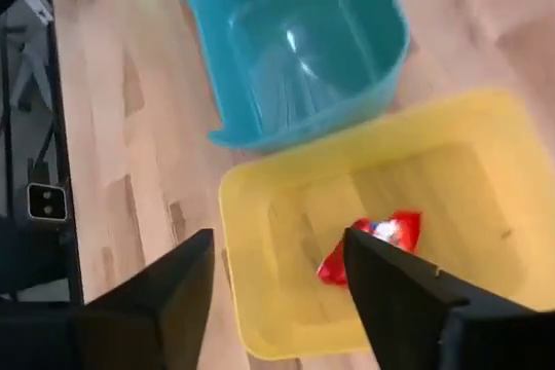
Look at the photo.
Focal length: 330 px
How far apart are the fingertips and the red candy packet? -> 145 millimetres
